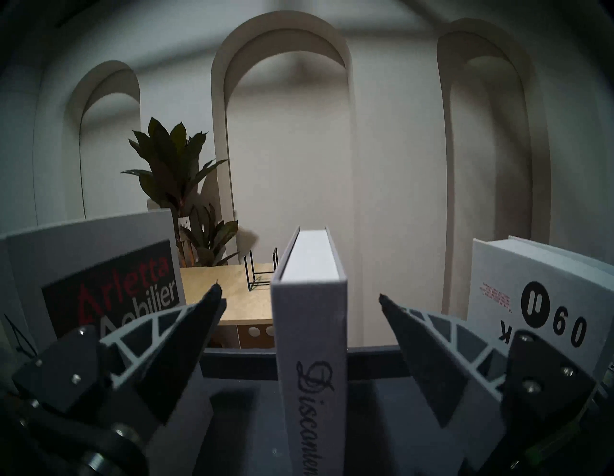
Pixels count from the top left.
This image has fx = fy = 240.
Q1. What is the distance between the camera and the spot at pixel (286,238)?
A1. about 1.55 metres

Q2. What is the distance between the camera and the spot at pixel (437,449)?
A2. about 0.21 metres

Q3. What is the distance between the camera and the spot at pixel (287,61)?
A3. about 1.35 metres

